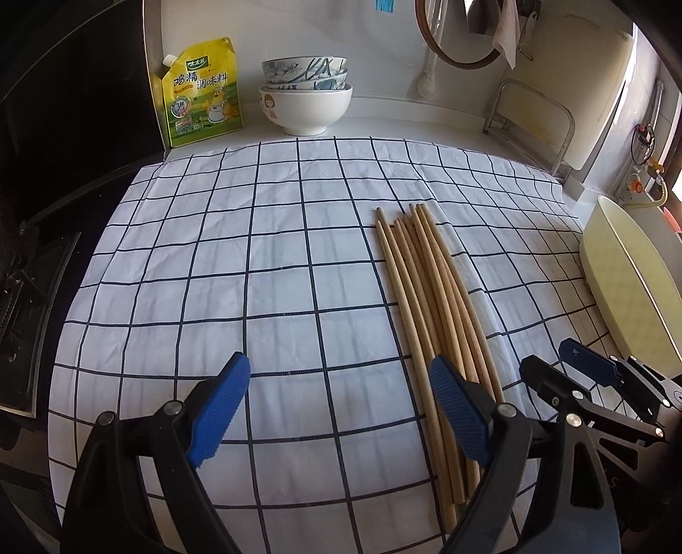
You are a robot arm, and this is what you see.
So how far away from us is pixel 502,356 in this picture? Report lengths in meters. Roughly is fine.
Somewhere near 0.15 meters.
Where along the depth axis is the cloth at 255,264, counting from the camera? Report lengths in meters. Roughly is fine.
Depth: 0.19 meters.
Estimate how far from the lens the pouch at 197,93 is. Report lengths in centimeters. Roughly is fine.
The camera is 28 centimeters from the pouch at 197,93.
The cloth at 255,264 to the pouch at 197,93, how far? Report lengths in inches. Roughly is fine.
That's roughly 13 inches.
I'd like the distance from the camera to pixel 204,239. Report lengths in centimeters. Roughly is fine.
Depth: 20 centimeters.
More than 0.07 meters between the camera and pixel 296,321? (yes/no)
yes
